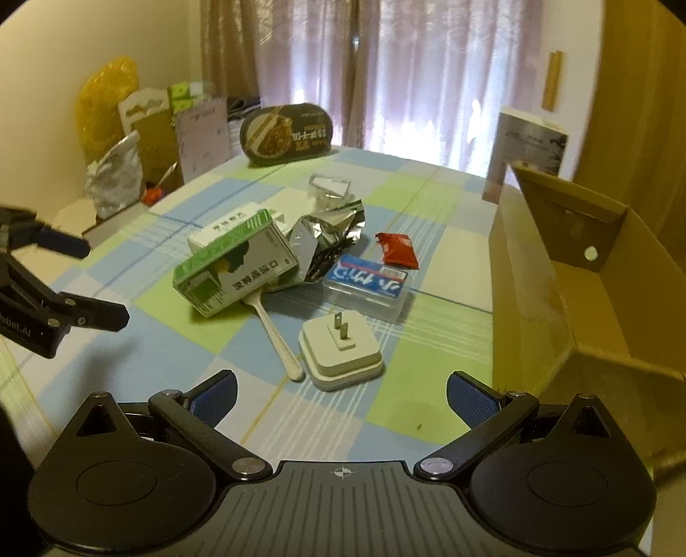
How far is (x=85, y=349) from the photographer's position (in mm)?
268

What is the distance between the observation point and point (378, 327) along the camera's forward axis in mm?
318

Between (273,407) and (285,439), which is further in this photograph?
(273,407)

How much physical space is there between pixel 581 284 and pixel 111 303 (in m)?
0.545

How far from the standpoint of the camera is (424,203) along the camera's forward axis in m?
0.528

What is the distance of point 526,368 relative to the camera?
7.54 inches

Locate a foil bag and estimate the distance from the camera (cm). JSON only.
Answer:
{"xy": [330, 233], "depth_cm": 38.2}

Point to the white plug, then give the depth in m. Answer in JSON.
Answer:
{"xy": [340, 349], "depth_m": 0.258}

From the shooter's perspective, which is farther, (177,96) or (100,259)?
(177,96)

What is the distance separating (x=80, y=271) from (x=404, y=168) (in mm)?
652

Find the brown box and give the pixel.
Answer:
[557,274]

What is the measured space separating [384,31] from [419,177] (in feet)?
3.509

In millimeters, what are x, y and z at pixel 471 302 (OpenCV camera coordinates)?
(150, 7, 349)

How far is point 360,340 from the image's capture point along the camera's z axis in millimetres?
266

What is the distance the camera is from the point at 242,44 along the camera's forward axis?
4.418ft

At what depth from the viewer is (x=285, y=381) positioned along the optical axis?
26.5cm

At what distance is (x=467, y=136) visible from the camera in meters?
1.290

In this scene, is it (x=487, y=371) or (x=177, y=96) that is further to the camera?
(x=177, y=96)

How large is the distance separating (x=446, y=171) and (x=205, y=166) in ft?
3.524

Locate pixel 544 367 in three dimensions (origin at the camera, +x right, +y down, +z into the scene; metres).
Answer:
(0.122, 0.043, 0.162)

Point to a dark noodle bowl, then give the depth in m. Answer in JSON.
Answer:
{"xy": [287, 133], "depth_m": 0.616}
